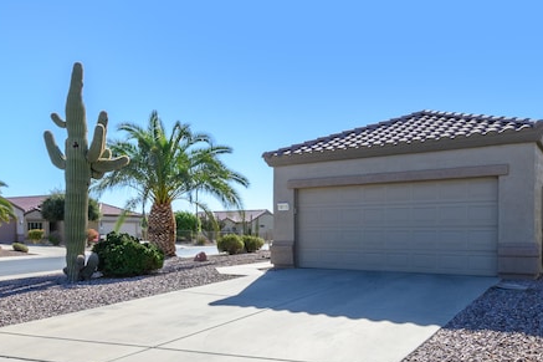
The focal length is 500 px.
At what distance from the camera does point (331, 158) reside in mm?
14009

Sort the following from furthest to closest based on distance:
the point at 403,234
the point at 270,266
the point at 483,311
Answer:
the point at 270,266
the point at 403,234
the point at 483,311

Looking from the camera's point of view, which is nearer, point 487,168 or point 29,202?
point 487,168

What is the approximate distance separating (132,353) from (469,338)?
163 inches

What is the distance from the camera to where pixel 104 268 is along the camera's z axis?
13.8 metres

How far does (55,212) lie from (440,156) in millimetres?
41370

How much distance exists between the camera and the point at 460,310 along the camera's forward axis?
788cm

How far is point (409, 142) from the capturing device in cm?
1258

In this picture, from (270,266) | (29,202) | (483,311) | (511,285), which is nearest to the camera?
(483,311)

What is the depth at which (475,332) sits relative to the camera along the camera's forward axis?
20.9 feet

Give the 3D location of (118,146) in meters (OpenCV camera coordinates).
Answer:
(-6.04, -1.37, 20.41)

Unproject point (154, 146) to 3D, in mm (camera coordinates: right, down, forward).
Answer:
(-4630, -1378, 20401)

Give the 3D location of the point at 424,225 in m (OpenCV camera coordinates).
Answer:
(3.89, 1.14, 12.46)

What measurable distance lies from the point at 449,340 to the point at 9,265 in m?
21.6

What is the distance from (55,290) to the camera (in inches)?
452

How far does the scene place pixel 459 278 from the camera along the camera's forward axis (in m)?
11.4

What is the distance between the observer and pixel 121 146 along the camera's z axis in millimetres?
20449

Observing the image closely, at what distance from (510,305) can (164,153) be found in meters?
15.3

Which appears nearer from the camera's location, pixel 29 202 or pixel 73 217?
pixel 73 217

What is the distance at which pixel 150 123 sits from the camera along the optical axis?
21.0 m

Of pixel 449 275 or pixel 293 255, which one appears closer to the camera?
pixel 449 275

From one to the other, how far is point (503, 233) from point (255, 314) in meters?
6.52

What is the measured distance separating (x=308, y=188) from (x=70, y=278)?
268 inches
